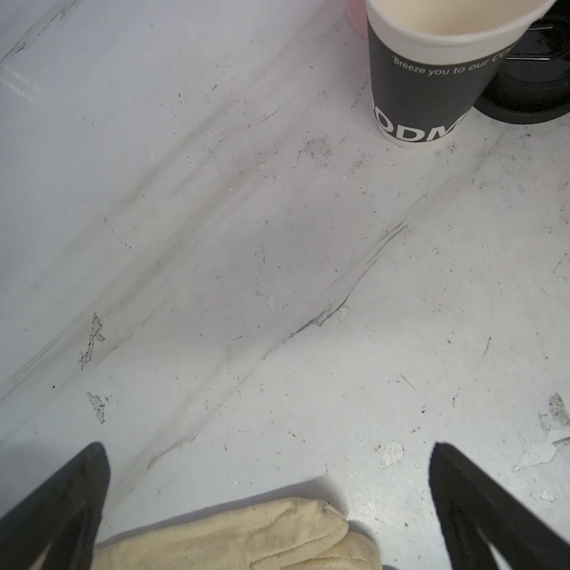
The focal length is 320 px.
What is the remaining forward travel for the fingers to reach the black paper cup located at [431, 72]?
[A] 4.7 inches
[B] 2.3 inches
A
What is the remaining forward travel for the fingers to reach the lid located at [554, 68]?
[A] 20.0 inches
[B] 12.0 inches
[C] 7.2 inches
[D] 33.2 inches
C
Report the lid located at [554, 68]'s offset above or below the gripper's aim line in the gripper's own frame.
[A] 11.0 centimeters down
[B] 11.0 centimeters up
B
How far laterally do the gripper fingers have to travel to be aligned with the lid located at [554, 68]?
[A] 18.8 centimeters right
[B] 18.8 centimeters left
A
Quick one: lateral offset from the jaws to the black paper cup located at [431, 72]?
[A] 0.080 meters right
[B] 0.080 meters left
A
